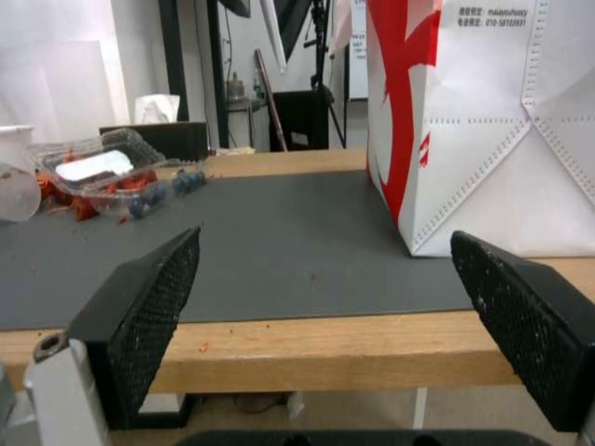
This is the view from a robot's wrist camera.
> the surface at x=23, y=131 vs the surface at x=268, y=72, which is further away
My answer is the surface at x=268, y=72.
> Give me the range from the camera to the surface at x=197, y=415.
Roughly 114.3 centimetres.
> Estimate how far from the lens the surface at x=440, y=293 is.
Roughly 23.5 centimetres from the viewpoint.
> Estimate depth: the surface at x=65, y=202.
Approximately 49.5 centimetres.
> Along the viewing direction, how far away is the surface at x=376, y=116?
The depth is 37.5 centimetres.
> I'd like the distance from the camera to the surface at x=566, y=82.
It's about 24.5 centimetres away.
